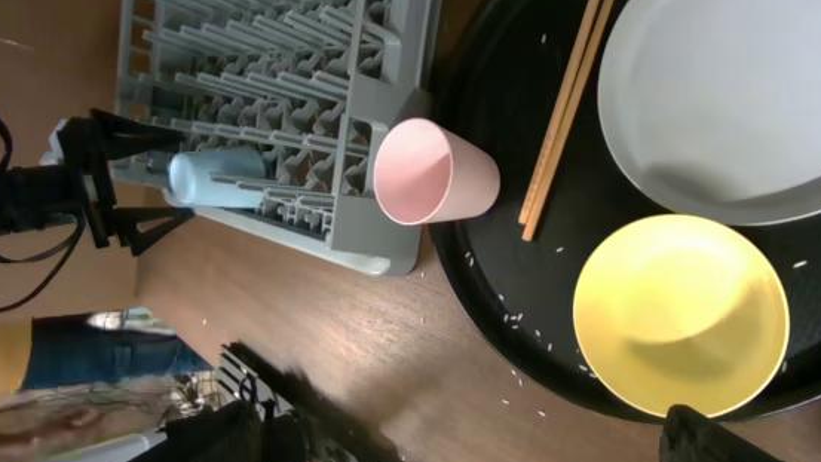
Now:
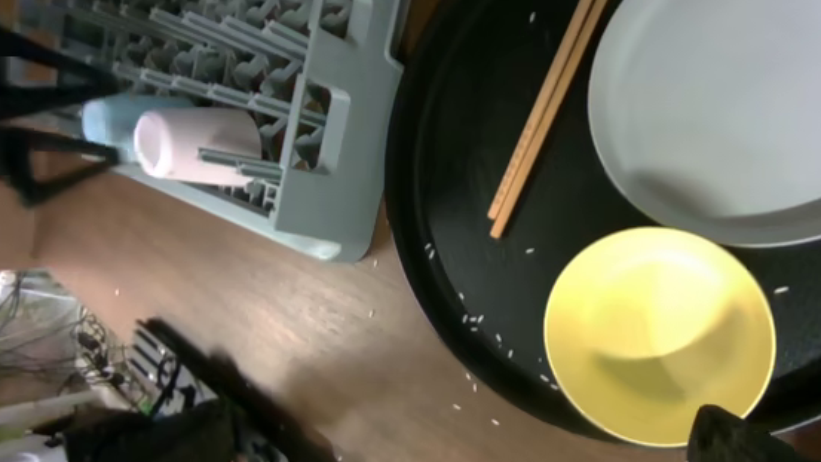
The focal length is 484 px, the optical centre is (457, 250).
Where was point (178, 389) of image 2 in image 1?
[259, 403]
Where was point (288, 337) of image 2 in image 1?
[351, 349]
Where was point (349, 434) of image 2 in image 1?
[411, 435]
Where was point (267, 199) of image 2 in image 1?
[325, 226]
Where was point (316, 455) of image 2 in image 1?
[383, 456]
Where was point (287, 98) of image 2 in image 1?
[335, 135]
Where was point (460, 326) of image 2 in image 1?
[502, 325]
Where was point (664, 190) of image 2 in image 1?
[677, 181]
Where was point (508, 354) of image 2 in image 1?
[548, 348]
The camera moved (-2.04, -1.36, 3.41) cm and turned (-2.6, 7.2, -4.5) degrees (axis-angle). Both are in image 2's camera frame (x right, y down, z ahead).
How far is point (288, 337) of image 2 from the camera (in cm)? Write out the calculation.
Match in image 1: (351, 349)
Lens distortion: small
With the camera's turn undone = (351, 349) rotated by (2.6, -7.2, 4.5) degrees = (279, 318)
Parallax in y = 318 − 337 = -19 px
Pixels from centre = 318 − 250 = 68 px
Depth = (focal length × move down − pixels from centre × move ahead) / parallax = (484 × (-1.36) − 68 × 3.41) / (-19) = (-658.24 − 231.88) / (-19) = -890.12 / (-19) = 46.8 cm
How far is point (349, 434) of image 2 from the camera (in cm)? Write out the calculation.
Match in image 1: (411, 435)
Lens distortion: small
With the camera's turn undone = (411, 435) rotated by (2.6, -7.2, 4.5) degrees = (336, 407)
Parallax in y = 407 − 434 = -27 px
Pixels from centre = 407 − 250 = 157 px
Depth = (focal length × move down − pixels from centre × move ahead) / parallax = (484 × (-1.36) − 157 × 3.41) / (-27) = (-658.24 − 535.37) / (-27) = -1193.61 / (-27) = 44.2 cm
